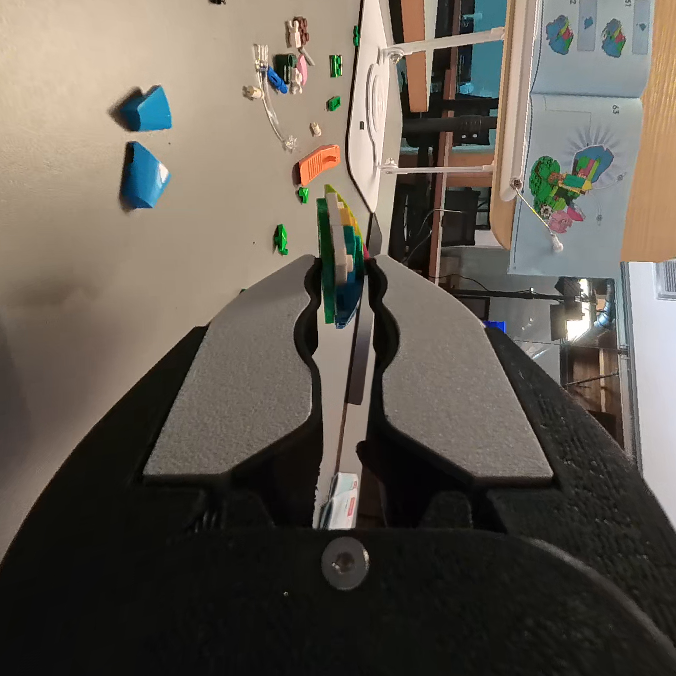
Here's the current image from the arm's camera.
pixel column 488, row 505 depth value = 6 cm
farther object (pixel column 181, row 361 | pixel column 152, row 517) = pixel column 181, row 361
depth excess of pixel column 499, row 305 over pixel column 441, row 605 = 368 cm
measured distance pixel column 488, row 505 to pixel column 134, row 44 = 16 cm
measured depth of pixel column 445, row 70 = 188 cm
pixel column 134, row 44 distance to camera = 12 cm
